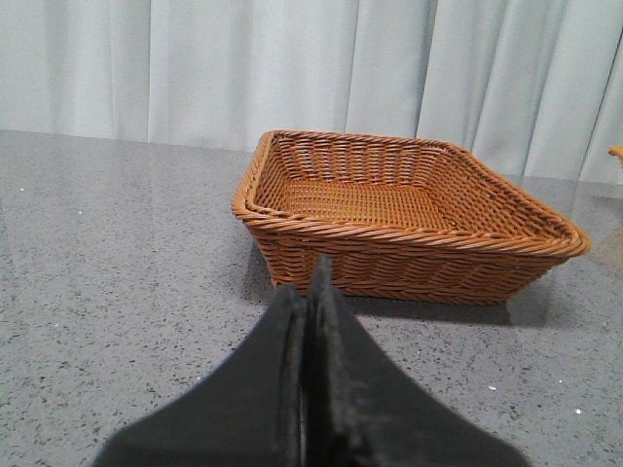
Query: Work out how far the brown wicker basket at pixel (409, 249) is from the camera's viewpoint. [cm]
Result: Close to 29.9 cm.
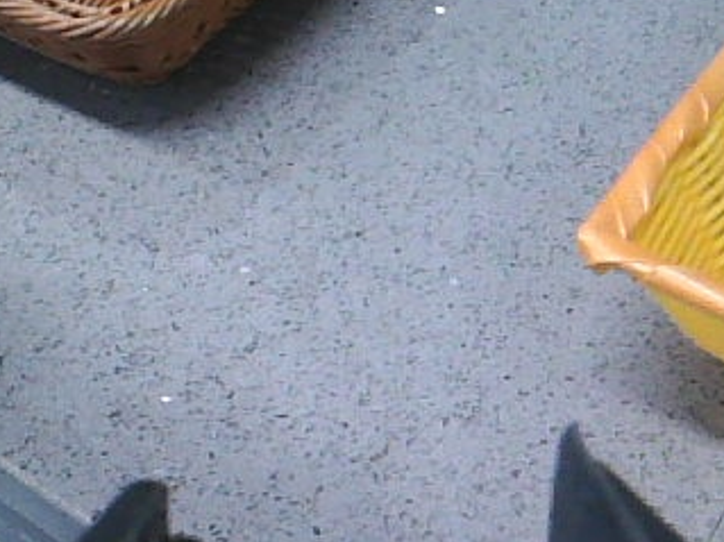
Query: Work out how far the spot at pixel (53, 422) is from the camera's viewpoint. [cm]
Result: Close to 38.8 cm.
